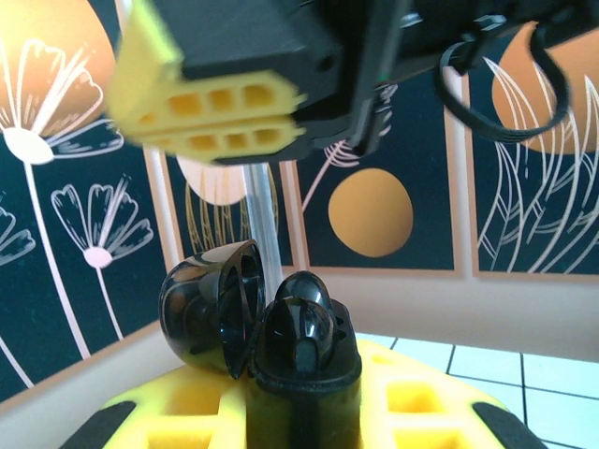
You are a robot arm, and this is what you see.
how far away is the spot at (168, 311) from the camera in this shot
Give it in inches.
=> 2.7 inches
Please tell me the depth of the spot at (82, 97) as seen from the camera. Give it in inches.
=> 20.8 inches
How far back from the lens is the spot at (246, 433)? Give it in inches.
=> 2.4 inches
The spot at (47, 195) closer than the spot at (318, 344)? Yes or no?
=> no
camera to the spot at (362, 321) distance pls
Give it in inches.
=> 31.5 inches
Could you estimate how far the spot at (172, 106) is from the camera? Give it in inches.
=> 4.5 inches
